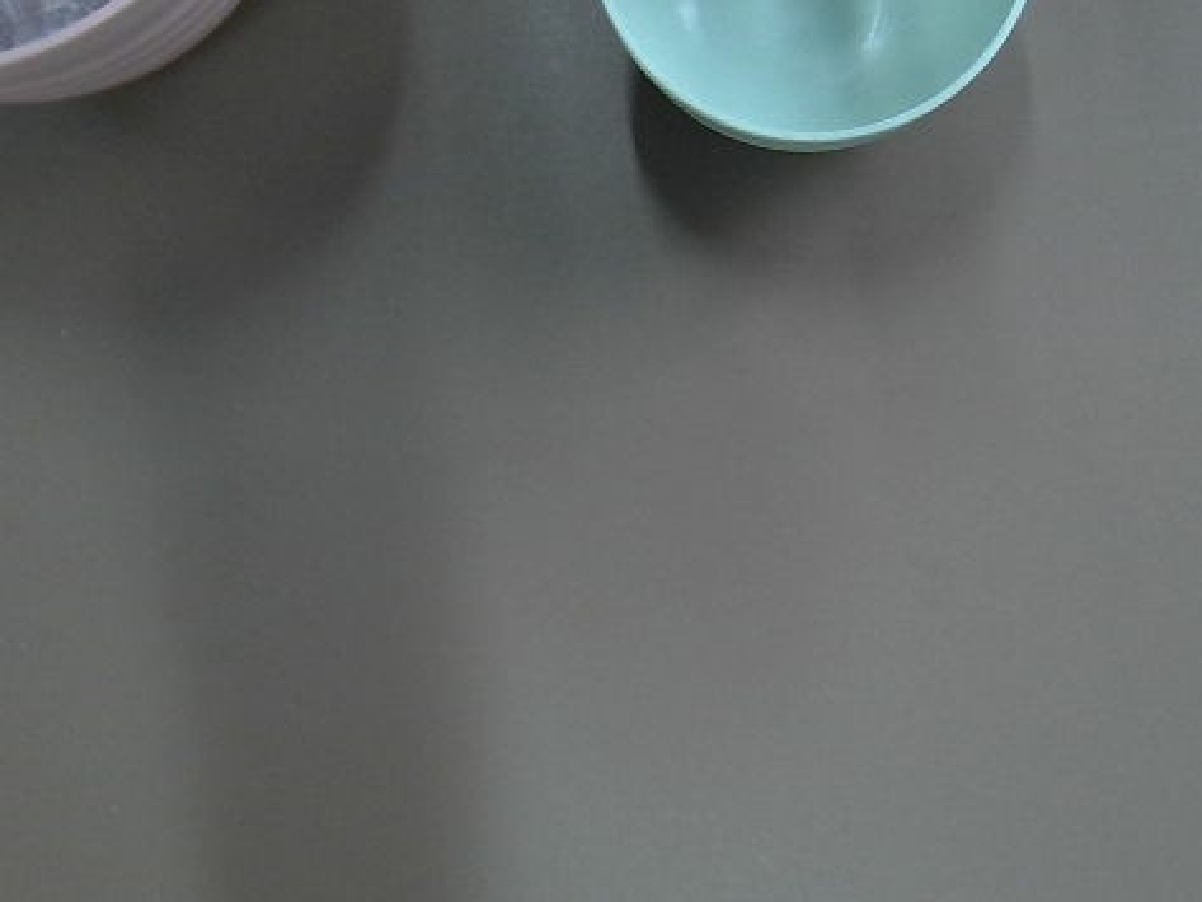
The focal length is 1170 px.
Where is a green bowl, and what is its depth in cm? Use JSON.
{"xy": [806, 31], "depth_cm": 39.8}
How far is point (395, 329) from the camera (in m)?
0.403
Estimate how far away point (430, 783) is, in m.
0.399
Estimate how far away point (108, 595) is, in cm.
40.1
